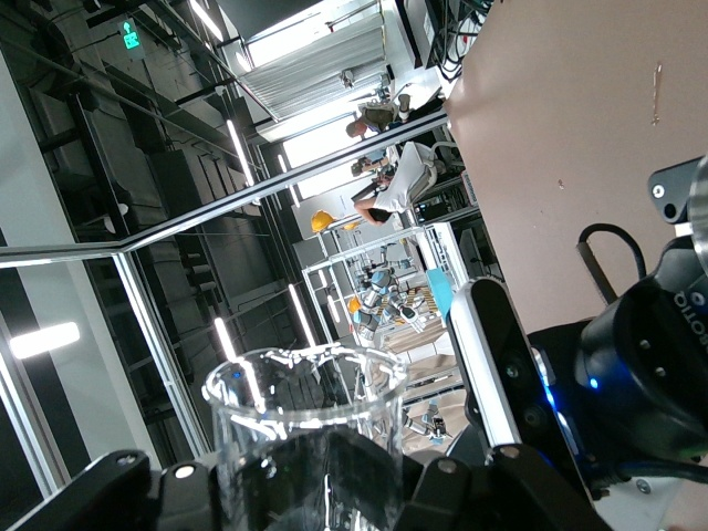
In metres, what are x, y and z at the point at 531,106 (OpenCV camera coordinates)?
(0.290, -0.266, 0.704)

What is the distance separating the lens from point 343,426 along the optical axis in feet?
0.301

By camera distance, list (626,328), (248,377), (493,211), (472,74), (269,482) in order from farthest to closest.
1. (493,211)
2. (472,74)
3. (626,328)
4. (248,377)
5. (269,482)

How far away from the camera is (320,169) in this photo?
1295mm

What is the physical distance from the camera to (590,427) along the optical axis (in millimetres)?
226

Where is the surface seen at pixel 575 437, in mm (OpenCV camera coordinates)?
(117, 91, 226)

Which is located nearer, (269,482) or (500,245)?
(269,482)

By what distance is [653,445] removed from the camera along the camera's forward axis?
0.661 ft

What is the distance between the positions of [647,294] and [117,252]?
149.6 centimetres

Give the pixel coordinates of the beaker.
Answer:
(304,431)

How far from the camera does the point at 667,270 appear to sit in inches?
8.03

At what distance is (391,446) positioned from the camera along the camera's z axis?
0.099m

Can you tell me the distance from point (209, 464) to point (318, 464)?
0.042 metres

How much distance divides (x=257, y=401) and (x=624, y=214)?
576 millimetres

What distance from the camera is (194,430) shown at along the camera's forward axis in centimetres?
141.8

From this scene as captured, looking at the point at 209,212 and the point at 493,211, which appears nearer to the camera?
the point at 493,211

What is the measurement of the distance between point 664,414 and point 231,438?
0.615ft

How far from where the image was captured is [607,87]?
48.7cm
